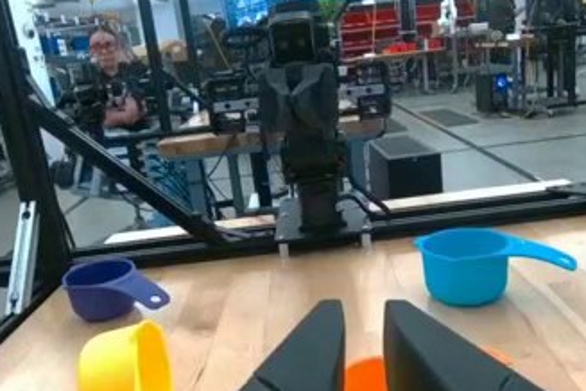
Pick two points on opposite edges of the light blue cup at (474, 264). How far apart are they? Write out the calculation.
Real size: about 11.8 cm
Opposite edges: (425, 277), (547, 246)
Size in pixels = sqrt((547 - 425)^2 + (277 - 246)^2) = 126 px
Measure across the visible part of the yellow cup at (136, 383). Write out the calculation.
Real size: about 6.7 cm
Opposite edges: (79, 383), (171, 383)
Size in pixels = 171 - 79 = 92 px
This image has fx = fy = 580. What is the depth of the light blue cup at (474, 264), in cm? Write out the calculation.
Distance from the camera = focal length * real size / size in pixels = 580 * 11.8 / 126 = 54.3 cm
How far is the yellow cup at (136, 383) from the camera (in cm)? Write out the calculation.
Distance from the camera = focal length * real size / size in pixels = 580 * 6.7 / 92 = 42.2 cm
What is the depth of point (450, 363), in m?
0.079
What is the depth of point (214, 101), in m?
0.640
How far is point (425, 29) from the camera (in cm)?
564.0
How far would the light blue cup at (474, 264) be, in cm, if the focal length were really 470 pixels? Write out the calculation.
Distance from the camera = focal length * real size / size in pixels = 470 * 11.8 / 126 = 44.0 cm
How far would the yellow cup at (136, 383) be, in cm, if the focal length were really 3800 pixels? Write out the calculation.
Distance from the camera = focal length * real size / size in pixels = 3800 * 6.7 / 92 = 276.7 cm
